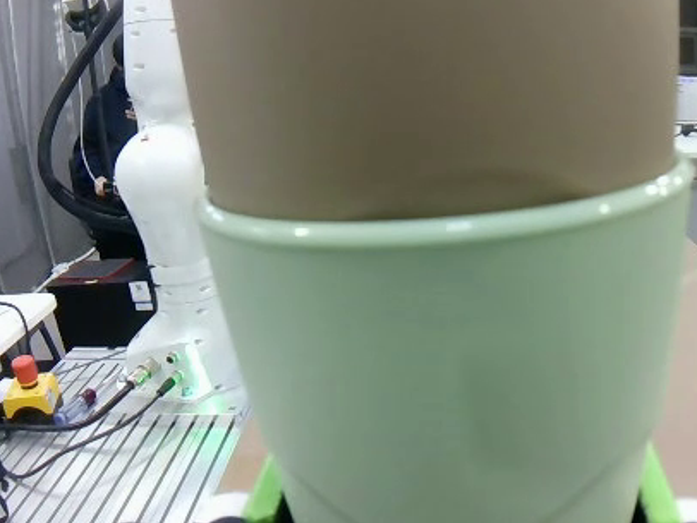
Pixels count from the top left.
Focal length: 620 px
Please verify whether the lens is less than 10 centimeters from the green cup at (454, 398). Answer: Yes.
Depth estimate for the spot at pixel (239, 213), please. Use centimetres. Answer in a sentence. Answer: In this image, the depth of the spot at pixel (239, 213) is roughly 7.4 centimeters.
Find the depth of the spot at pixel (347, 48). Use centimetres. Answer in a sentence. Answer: The spot at pixel (347, 48) has a depth from the camera of 5.8 centimeters.
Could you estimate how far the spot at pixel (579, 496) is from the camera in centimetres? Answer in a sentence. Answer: The depth of the spot at pixel (579, 496) is 7.7 centimeters.
